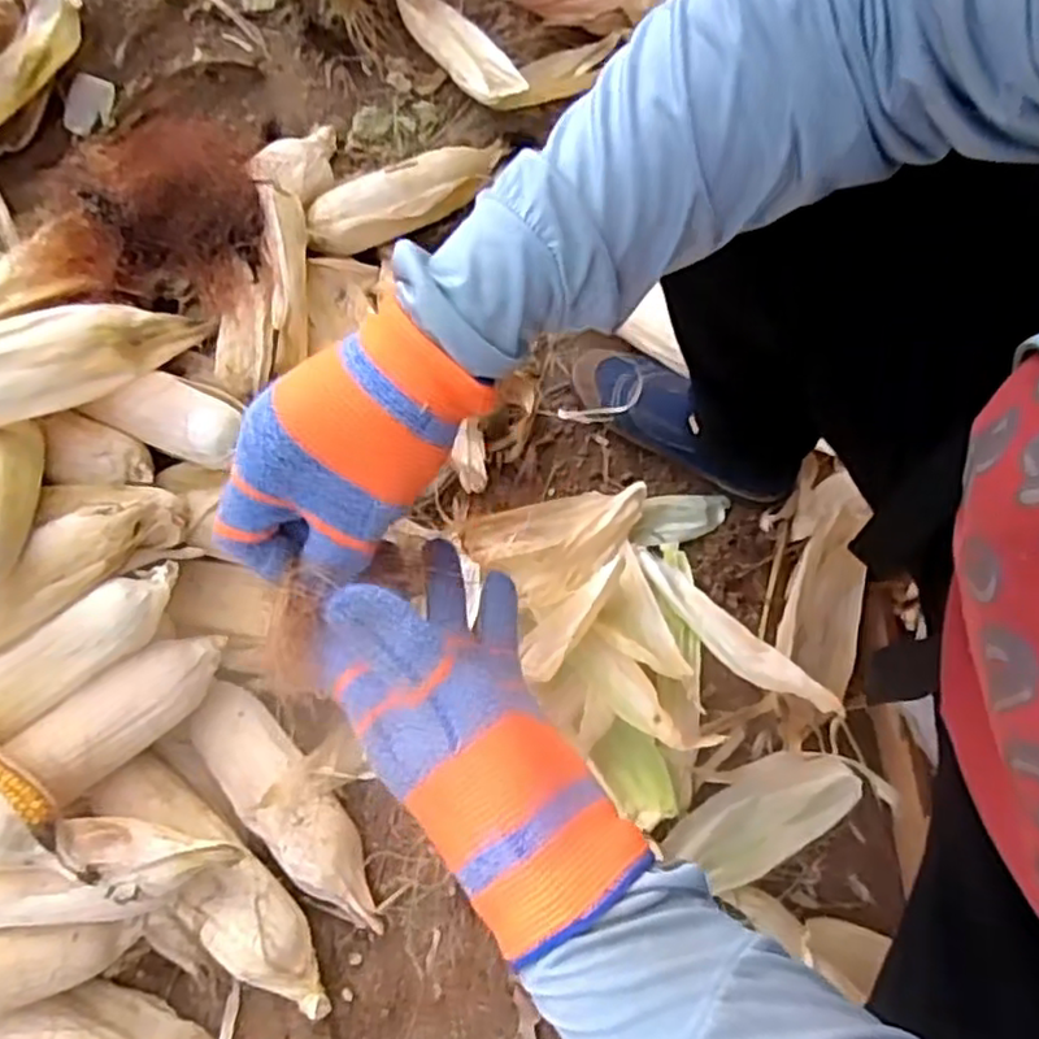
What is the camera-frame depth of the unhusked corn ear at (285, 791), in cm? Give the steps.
Edges: (203, 700), (382, 926)
Real span across the view ≈ 24.2 cm
Span in the image = √((382 - 203)² + (926 - 700)²) = 288 px
Focal length ≈ 810 px
Depth = focal length × real span / span in the image = 810 × 24.2 / 288 = 68.1 cm
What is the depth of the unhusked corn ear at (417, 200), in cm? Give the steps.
Edges: (306, 228), (503, 155)
Real span across the view ≈ 21.6 cm
Span in the image = √((503 - 306)² + (228 - 155)²) = 210 px
Depth = focal length × real span / span in the image = 810 × 21.6 / 210 = 83.3 cm
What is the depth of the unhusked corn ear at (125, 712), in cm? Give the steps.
Edges: (31, 773), (217, 638)
Real span across the view ≈ 18.1 cm
Span in the image = √((217 - 31)² + (773 - 638)²) = 230 px
Depth = focal length × real span / span in the image = 810 × 18.1 / 230 = 63.7 cm
